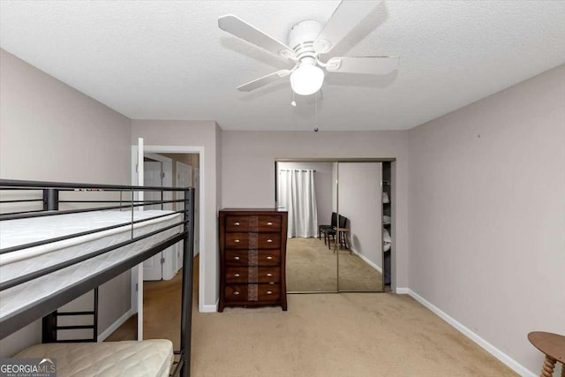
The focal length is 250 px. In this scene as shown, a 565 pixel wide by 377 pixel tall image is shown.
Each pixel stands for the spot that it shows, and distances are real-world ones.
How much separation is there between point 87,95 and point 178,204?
7.41 ft

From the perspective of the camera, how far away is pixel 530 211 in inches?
76.7

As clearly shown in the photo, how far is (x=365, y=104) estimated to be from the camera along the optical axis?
2.53 m

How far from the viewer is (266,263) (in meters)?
3.12

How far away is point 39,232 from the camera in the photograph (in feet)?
3.27

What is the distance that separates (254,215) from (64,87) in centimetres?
210

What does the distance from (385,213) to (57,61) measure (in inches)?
151

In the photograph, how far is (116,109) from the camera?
2.66m

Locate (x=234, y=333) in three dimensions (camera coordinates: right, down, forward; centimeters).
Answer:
(-49, 148, 257)

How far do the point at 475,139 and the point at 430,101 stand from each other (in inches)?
22.1

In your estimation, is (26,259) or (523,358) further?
(523,358)

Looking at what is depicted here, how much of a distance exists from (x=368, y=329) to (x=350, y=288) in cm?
95

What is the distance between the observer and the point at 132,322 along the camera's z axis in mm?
2826

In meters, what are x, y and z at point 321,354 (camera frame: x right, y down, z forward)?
(0.35, 1.48, 2.25)

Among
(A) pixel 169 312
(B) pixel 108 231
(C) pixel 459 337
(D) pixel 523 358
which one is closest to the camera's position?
(B) pixel 108 231

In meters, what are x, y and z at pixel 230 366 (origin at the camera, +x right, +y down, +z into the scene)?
(-0.43, 1.48, 2.09)

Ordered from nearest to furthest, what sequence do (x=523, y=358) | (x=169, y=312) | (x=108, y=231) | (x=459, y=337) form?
(x=108, y=231)
(x=523, y=358)
(x=459, y=337)
(x=169, y=312)

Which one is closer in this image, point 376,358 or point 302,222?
point 376,358

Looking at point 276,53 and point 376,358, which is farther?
point 376,358

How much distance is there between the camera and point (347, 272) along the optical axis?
141 inches

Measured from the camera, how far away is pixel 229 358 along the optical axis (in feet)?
7.23

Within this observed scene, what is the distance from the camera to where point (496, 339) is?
2213mm

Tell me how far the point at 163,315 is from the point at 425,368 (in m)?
2.69
